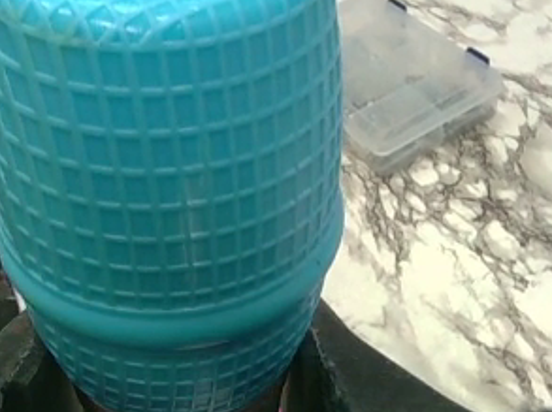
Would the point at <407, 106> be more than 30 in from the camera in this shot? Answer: no
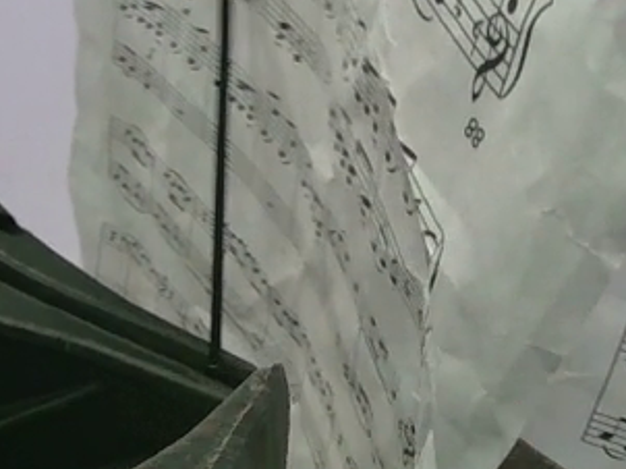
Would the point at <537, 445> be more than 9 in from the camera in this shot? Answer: no
